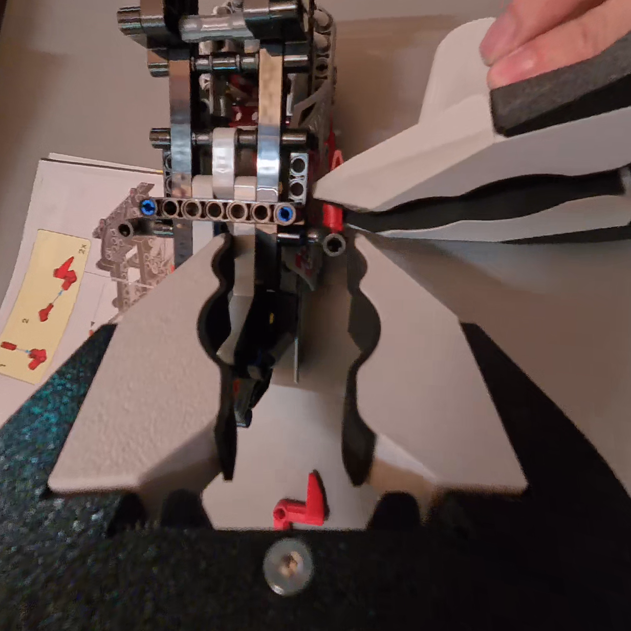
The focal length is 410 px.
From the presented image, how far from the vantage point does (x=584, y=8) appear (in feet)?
0.328

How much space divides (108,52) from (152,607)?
0.284m

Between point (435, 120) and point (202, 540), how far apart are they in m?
0.114

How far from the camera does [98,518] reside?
0.193 feet

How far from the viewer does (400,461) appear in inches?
2.75

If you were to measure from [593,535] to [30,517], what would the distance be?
0.258ft

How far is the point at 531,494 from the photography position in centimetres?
6.6

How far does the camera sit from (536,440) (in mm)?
74

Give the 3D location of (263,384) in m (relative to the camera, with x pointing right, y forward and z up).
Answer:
(-0.021, 0.161, -0.026)

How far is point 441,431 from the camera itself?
7.4 cm

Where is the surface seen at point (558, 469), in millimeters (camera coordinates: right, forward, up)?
(38, 70, -24)

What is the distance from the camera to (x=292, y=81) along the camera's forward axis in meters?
0.143

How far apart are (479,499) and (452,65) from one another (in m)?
0.126

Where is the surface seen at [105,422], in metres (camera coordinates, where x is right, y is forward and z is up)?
(-0.037, 0.071, -0.018)

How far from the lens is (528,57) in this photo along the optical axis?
4.05 inches

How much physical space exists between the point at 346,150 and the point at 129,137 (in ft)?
0.416

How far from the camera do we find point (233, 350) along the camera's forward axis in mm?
141
